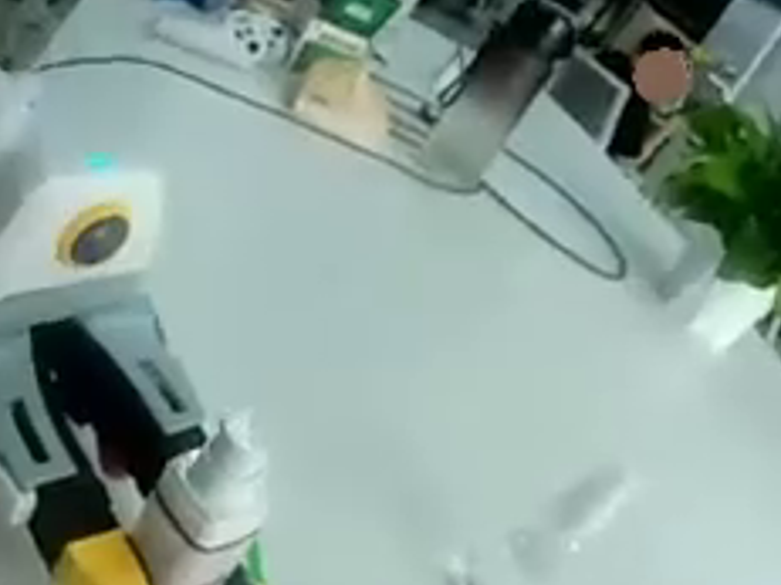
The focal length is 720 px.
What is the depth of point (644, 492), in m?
0.52
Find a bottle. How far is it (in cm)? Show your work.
Pixel: (204, 515)
Opposite edges: (160, 485), (249, 540)
Apparent size = √((249 − 160)² + (540 − 485)²) = 105 px
Physical size ≈ 3.0 cm
Distance = focal length × physical size ÷ apparent size = 720 × 3.0 ÷ 105 = 20.6 cm
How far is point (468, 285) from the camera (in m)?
0.62
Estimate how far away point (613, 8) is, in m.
4.59
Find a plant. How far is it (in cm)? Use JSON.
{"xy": [769, 191], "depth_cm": 73.7}
